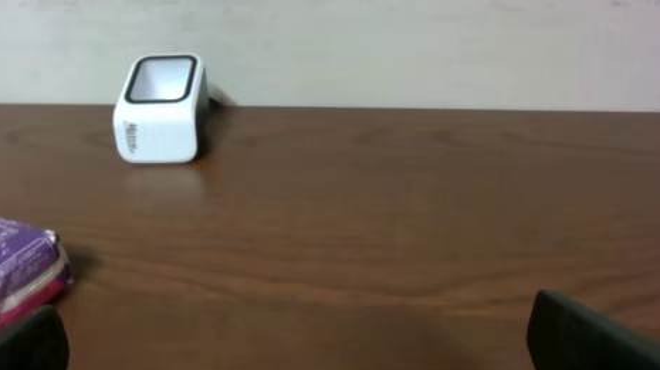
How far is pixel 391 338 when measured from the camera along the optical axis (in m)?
0.302

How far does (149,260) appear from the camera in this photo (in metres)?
0.358

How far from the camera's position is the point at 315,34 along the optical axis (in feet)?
1.844

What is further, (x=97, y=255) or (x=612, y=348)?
(x=97, y=255)

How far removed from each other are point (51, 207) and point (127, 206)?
7.4 centimetres

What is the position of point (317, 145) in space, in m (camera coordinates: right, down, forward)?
(-0.016, -0.045, 0.524)

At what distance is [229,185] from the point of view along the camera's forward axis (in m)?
0.453

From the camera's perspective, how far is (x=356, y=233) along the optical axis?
39.3cm

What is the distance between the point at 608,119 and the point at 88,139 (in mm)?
628

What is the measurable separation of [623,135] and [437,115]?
20.2 centimetres

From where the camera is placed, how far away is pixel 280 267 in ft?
1.166

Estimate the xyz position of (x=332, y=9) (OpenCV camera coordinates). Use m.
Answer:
(0.002, -0.209, 0.545)

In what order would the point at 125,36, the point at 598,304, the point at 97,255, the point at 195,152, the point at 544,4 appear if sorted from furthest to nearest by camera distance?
the point at 125,36 → the point at 544,4 → the point at 195,152 → the point at 97,255 → the point at 598,304

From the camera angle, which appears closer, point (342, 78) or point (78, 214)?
point (78, 214)

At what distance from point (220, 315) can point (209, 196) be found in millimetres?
151

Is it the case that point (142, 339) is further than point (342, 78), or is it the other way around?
point (342, 78)

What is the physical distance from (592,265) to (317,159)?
26.3 centimetres

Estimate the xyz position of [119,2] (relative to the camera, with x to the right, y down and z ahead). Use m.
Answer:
(-0.265, -0.231, 0.550)

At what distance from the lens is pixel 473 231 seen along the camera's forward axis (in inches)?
15.56

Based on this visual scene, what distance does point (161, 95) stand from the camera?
47.7 cm

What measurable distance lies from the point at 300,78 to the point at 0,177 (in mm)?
364

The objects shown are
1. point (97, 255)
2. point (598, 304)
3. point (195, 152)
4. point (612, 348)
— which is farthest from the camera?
point (195, 152)

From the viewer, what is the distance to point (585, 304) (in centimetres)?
33.1
